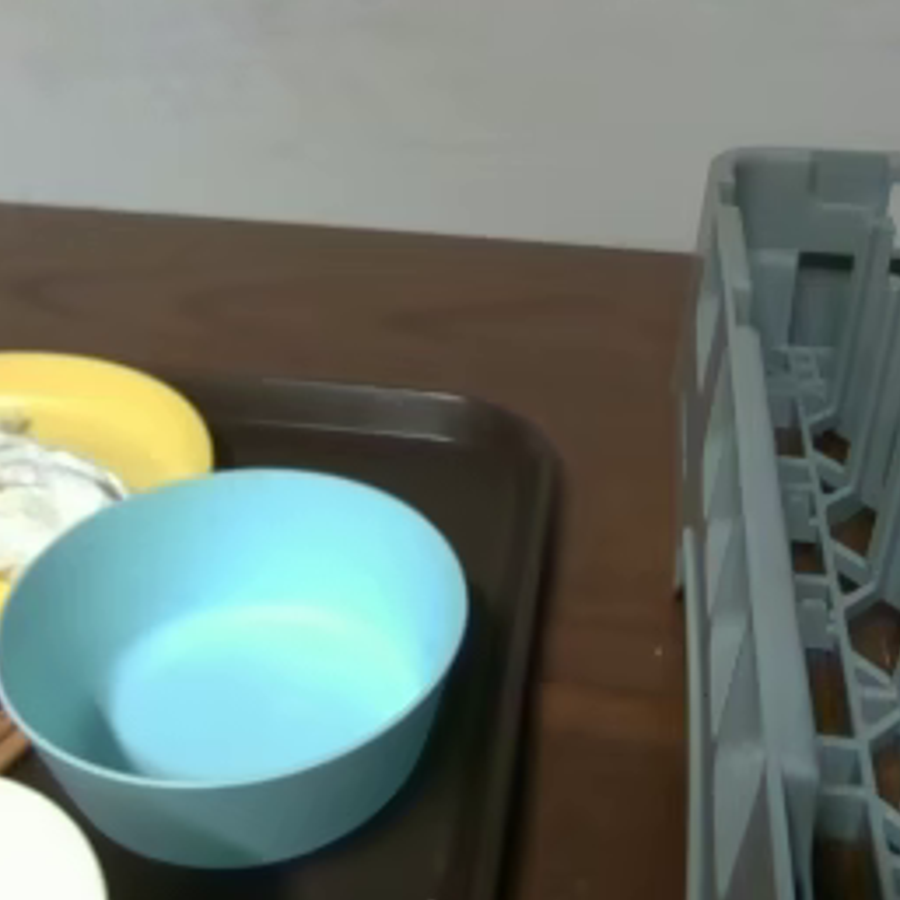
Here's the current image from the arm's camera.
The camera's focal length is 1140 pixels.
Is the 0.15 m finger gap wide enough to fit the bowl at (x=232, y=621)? yep
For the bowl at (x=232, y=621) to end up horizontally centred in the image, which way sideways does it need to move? right
